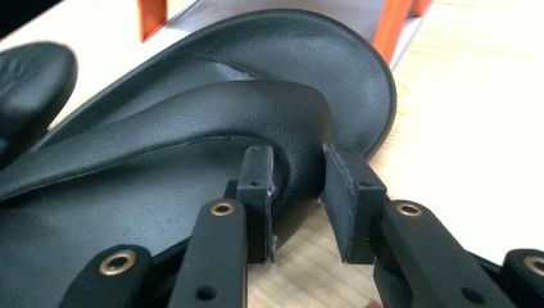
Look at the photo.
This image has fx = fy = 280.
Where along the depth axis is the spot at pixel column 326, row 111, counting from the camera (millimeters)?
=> 111
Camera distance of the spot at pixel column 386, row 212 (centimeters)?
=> 6.9
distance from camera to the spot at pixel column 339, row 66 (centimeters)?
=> 14.2
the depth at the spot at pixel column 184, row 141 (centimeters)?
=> 9.0
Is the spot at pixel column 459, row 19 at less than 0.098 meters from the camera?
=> No
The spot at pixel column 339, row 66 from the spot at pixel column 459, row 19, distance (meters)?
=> 0.157
